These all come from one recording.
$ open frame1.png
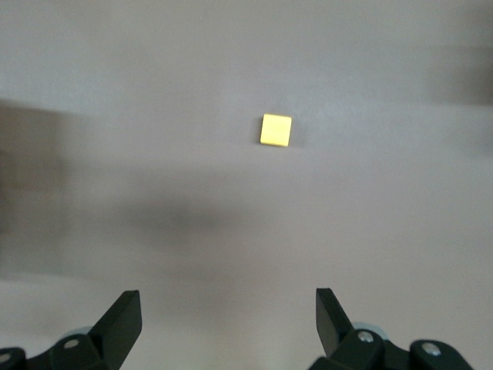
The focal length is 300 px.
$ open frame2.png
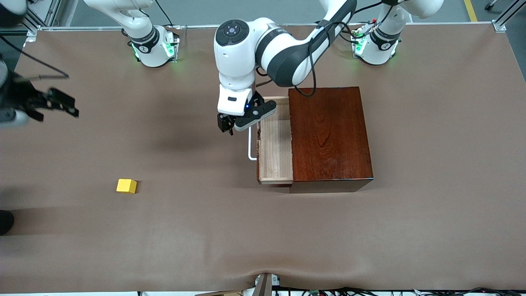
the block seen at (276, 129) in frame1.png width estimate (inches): 2.1
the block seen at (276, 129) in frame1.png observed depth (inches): 20.8
